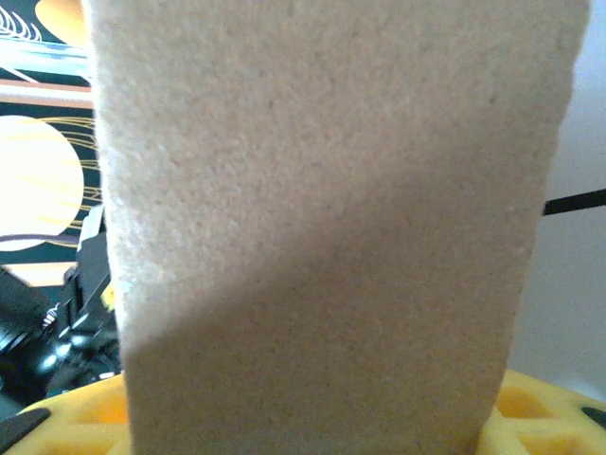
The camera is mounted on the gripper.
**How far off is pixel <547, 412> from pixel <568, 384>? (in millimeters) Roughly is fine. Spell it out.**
fifty-three millimetres

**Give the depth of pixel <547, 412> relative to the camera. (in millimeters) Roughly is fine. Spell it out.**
sixty-one millimetres

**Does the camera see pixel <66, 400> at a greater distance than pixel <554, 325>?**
no

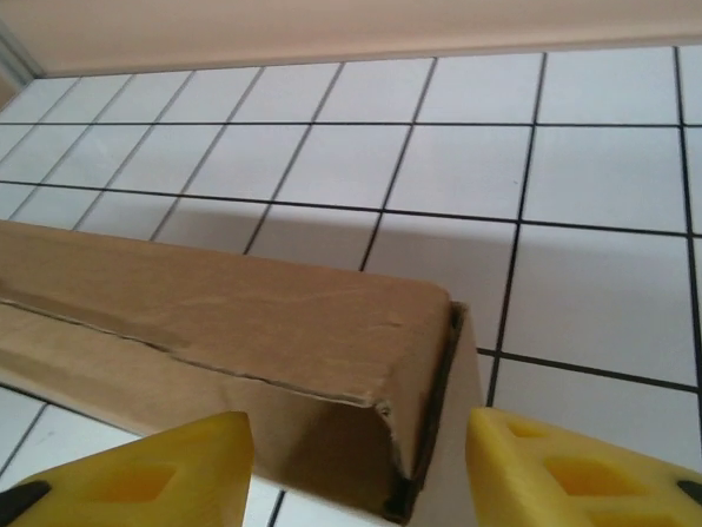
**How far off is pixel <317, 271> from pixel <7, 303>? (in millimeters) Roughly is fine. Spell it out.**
ninety-five millimetres

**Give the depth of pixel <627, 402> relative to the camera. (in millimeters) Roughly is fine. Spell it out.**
two hundred forty millimetres

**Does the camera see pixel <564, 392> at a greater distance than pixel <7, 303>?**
yes

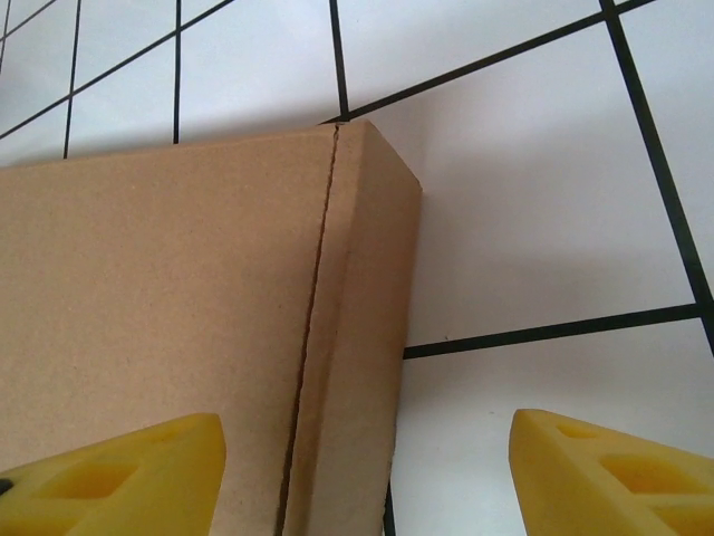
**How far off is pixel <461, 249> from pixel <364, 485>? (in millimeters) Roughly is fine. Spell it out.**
eighty-one millimetres

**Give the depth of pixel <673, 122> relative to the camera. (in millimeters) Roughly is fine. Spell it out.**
one hundred thirty millimetres

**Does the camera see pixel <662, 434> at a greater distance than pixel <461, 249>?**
no

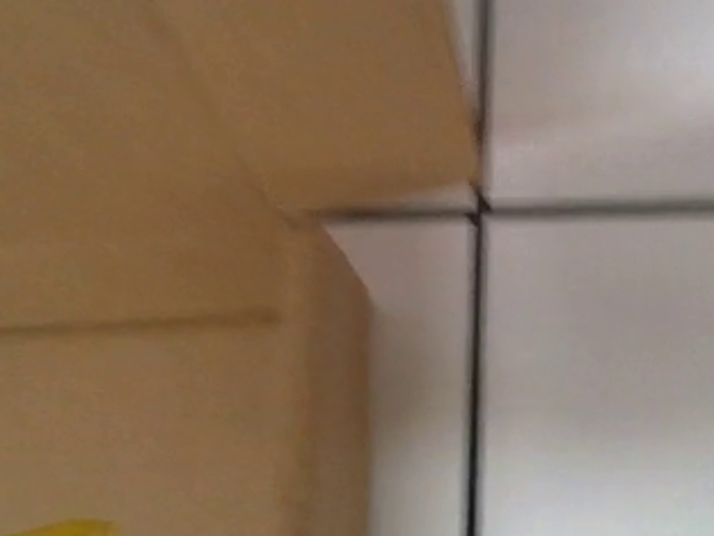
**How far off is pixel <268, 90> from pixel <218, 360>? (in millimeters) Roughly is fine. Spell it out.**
one hundred nine millimetres

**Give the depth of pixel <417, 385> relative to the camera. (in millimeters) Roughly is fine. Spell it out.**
two hundred thirty-one millimetres

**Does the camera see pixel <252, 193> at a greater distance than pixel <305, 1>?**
yes

